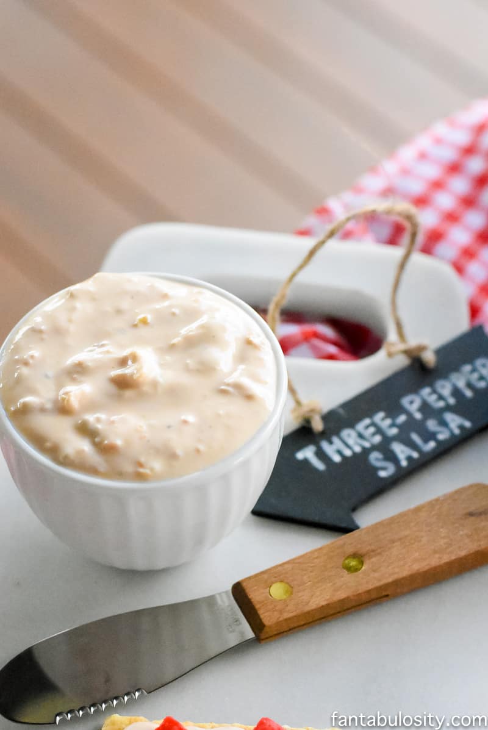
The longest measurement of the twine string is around 3.5 inches.
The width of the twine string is 2.4 inches.
